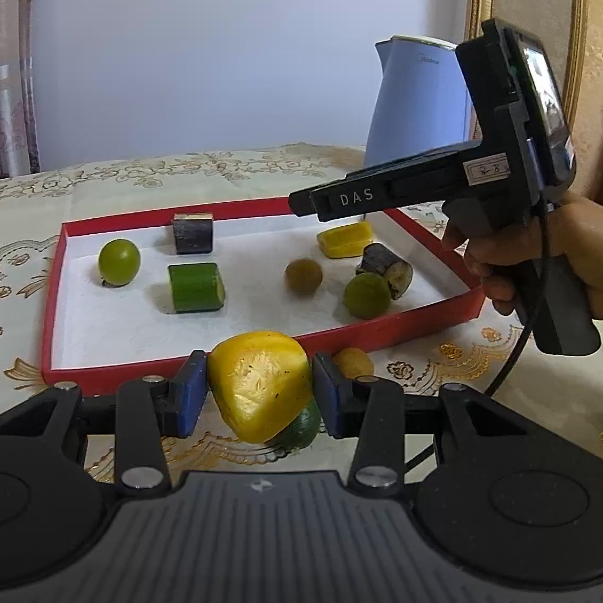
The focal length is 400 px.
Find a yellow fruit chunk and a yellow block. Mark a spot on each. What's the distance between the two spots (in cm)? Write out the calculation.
Yellow fruit chunk: pixel (259, 379), depth ≈ 13.3 cm
Yellow block: pixel (344, 239), depth ≈ 35.3 cm
Difference in the image plane ≈ 9.8 cm
Depth difference = 35.3 - 13.3 = 22.0 cm
Total distance = sqrt(difference in the image plane^2 + depth difference^2) = sqrt(9.8^2 + 22.0^2) = 24.1 cm
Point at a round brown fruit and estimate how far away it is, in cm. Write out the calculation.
Position in the image: (302, 275)
Edges: (284, 277), (323, 277)
Span in the image = 323 - 284 = 39 px
Real span ≈ 3.1 cm
Distance = focal length * real span / span in the image = 400 * 3.1 / 39 = 31.8 cm
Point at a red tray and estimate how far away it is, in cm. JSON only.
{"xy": [50, 315], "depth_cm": 22.4}
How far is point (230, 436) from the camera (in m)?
0.198
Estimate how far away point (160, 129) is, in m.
1.126
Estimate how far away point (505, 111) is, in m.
0.127
